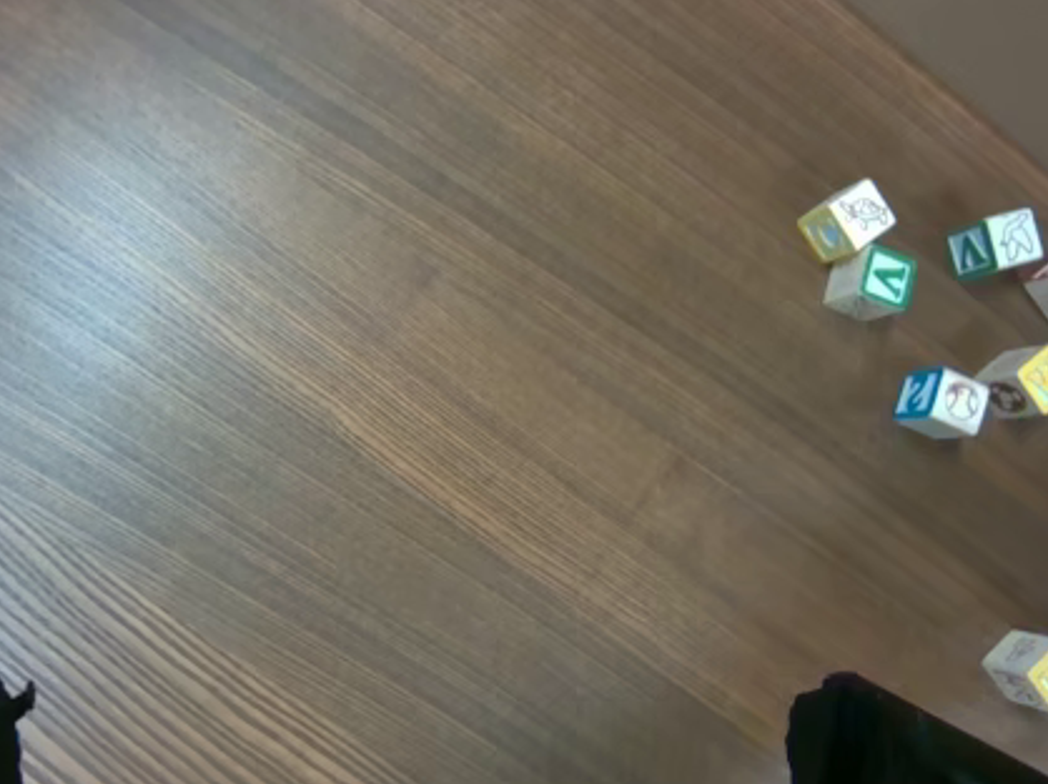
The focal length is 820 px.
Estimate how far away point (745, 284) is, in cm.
46.5
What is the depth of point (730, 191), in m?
0.468
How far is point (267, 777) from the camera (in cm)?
40.3
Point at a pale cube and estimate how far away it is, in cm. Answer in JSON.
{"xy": [1031, 665], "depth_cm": 44.3}
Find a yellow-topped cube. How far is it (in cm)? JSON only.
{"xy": [1031, 379], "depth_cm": 45.3}
